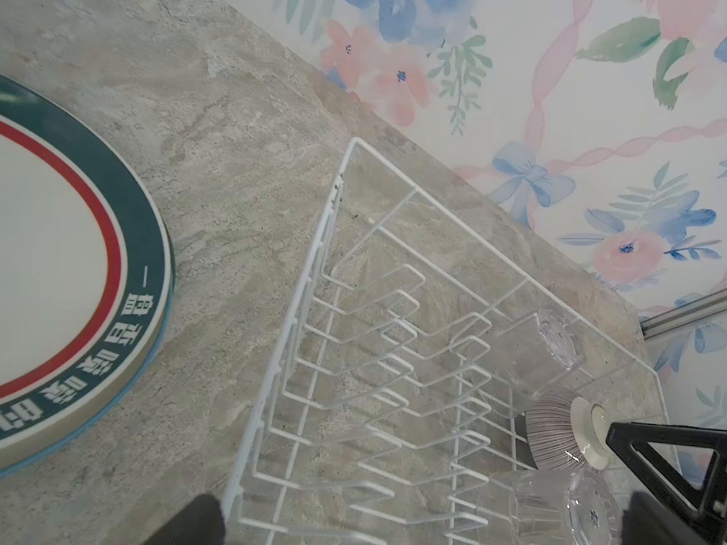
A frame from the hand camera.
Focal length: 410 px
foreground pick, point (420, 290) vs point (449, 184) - Point (420, 290)
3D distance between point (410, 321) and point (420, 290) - 4.2 cm
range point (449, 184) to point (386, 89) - 14.6 cm
